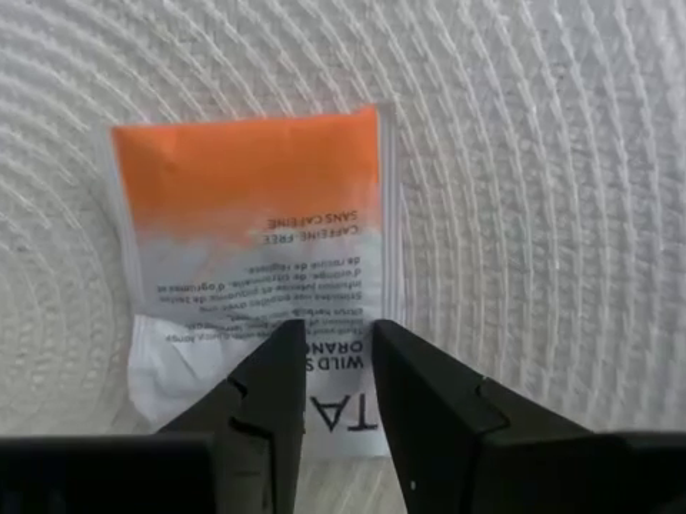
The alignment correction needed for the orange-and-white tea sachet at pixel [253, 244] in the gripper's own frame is 22 millimetres left and 20 millimetres up.
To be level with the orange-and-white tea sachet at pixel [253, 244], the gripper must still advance 9 millimetres.
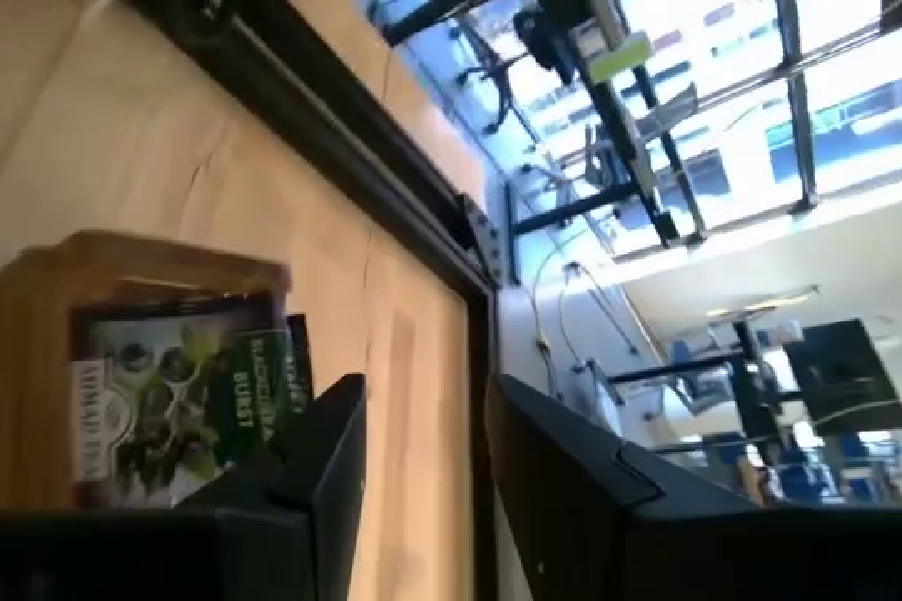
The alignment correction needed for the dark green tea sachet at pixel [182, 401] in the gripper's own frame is 61 millimetres left and 15 millimetres down.
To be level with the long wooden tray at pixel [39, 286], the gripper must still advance 25 millimetres.
